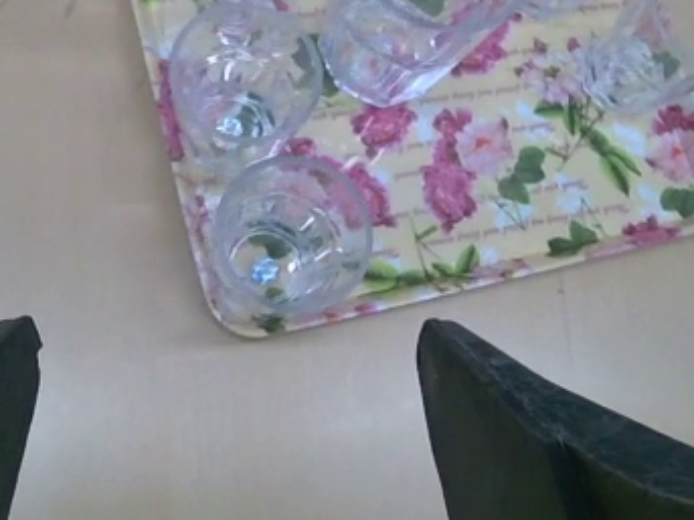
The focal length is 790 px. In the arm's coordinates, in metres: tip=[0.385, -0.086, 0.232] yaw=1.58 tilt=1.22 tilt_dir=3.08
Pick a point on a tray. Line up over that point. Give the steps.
Tray: pixel (496, 156)
Where the gripper would land: (165, 439)
Gap right in the image ≈ 0.169 m
Gap up in the image ≈ 0.145 m
Image right, in the arm's axes = (cos(yaw), sin(yaw)) = (cos(1.58), sin(1.58)) = (-0.009, 1.000)
Image up, in the arm's axes = (-sin(yaw), cos(yaw)) = (-1.000, -0.009)
Move = gap right × image right + gap up × image up = 0.169 × (-0.009, 1.000) + 0.145 × (-1.000, -0.009) = (-0.147, 0.168) m
Goal = tip + move = (0.385, -0.086) + (-0.147, 0.168) = (0.238, 0.082) m
Distance to move = √((-0.147)² + 0.168²) = 0.223 m
Lined up before the move (within 0.02 m)? 0.223 ≥ 0.02, so no
